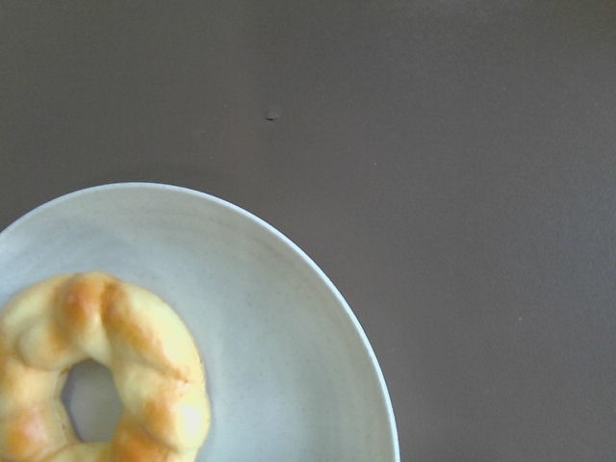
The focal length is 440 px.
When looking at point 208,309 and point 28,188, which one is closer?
point 208,309

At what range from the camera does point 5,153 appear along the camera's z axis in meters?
0.213

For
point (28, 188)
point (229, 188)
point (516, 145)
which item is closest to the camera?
point (516, 145)

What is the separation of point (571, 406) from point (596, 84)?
0.118 metres

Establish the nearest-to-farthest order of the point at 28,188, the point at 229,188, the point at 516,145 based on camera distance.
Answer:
the point at 516,145 < the point at 229,188 < the point at 28,188

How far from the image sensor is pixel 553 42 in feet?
0.547

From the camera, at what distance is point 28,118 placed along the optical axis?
0.211 meters

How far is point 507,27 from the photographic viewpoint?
0.558 ft

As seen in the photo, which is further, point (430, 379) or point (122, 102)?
point (122, 102)

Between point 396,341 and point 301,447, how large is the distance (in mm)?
55

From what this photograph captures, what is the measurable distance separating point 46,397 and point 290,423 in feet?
0.321

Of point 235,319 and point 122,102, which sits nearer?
point 235,319

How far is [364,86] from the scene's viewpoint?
180mm

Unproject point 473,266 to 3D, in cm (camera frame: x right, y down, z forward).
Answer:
(6.2, 1.4, 17.0)

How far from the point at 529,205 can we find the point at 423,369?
0.074 meters

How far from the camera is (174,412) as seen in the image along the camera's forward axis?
0.520ft

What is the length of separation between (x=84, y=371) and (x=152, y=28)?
0.154 m

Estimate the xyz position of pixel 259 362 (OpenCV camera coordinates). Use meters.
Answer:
(-0.020, 0.053, 0.178)

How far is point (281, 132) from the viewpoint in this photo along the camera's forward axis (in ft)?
0.611

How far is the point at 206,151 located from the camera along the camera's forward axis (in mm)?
192

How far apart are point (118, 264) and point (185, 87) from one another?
0.082m

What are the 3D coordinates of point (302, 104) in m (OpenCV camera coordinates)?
(-0.003, -0.052, 0.185)

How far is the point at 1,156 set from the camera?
21.3 centimetres
